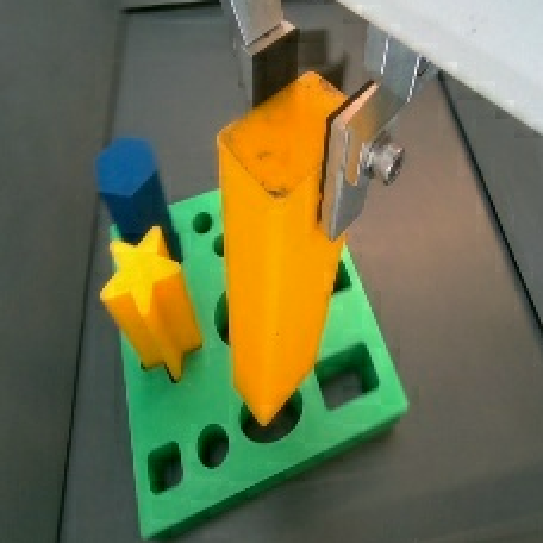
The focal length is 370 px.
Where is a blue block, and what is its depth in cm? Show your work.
Pixel: (125, 170)
Edges: (111, 210), (164, 195)
Size in the image = sqrt((164 - 111)^2 + (210 - 195)^2) = 55 px
Real size: about 4.2 cm
Depth = focal length * real size / size in the image = 370 * 4.2 / 55 = 28.3 cm
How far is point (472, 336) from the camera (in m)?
0.40
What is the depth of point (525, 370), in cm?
38.6
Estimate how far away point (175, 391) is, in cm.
32.3
